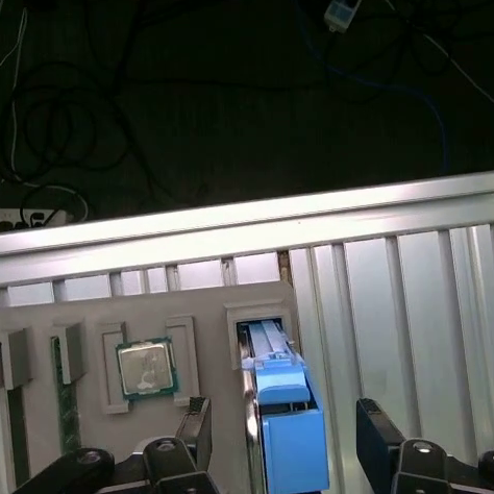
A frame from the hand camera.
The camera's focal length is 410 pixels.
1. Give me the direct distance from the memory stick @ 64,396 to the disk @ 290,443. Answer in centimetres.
Approximately 18.5 cm.
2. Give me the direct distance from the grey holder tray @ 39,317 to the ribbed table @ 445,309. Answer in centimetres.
Approximately 28.8 cm.
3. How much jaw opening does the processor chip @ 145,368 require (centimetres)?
Around 3.6 cm across.
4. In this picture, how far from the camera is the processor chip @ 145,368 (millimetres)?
I'd estimate 271 mm.
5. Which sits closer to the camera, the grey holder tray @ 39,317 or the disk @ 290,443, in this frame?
The closer one is the disk.
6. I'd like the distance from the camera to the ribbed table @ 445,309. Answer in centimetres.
Its depth is about 30.2 cm.
